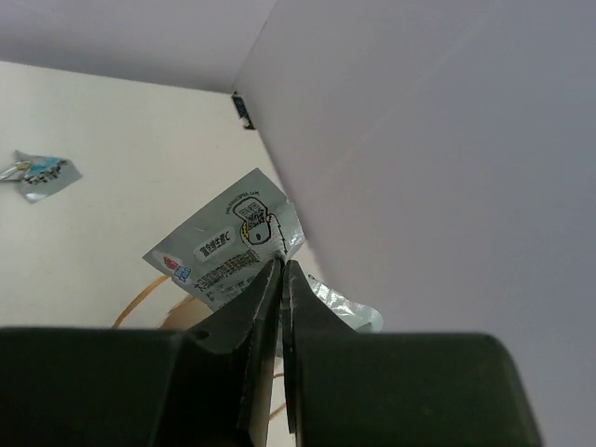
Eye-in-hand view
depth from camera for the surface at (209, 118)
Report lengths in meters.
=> Roughly 0.835 m.
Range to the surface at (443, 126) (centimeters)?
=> Depth: 55.1 cm.
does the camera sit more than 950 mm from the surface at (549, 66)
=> No
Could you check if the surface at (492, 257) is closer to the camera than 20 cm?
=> No
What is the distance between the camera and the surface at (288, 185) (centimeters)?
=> The camera is 84.8 cm from the surface at (288, 185).
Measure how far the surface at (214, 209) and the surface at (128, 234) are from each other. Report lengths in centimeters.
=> roughly 51.3 cm
